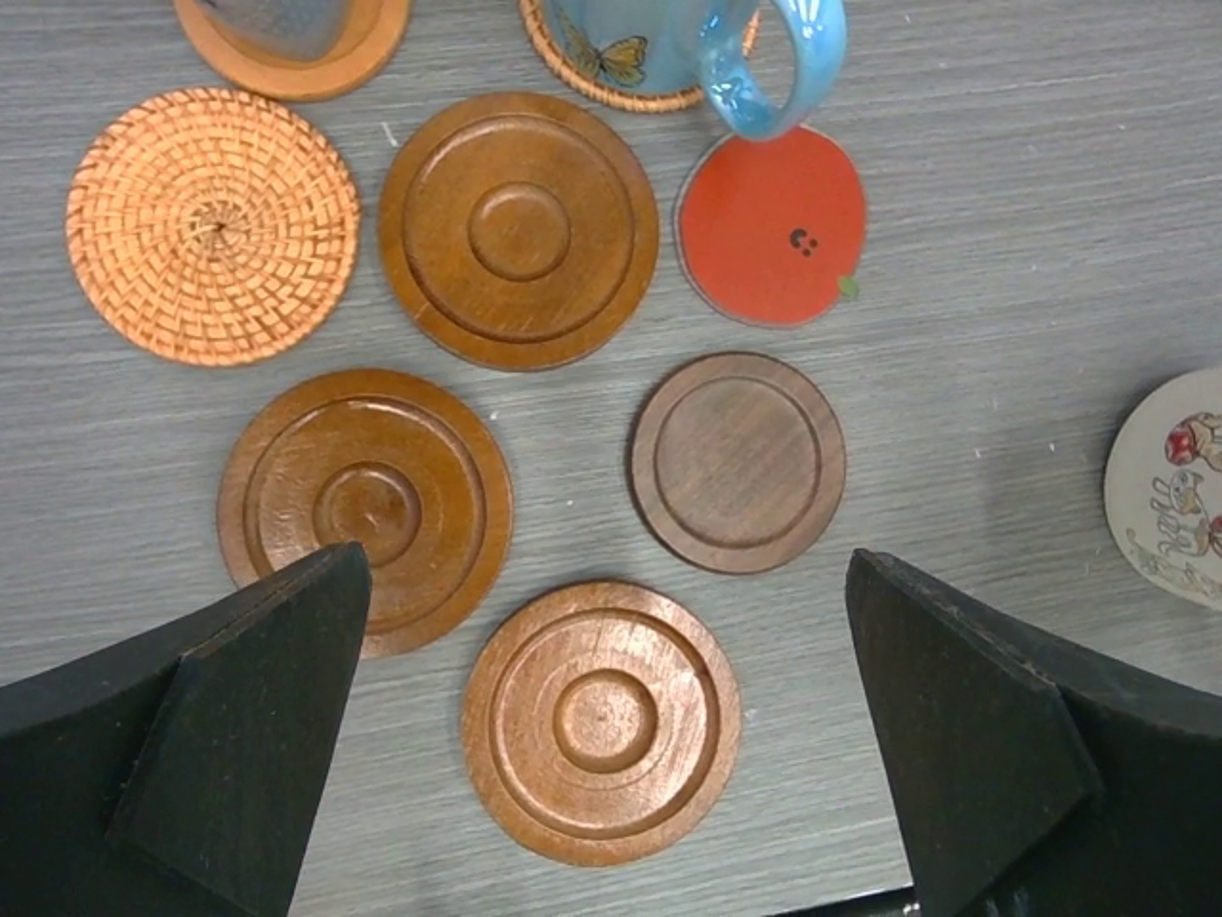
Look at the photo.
* **the coaster at <600, 698> width, estimated:** 107 millimetres
* **estimated 3D distance, the blue mug at <646, 46> to the coaster at <600, 698>:** 243 millimetres
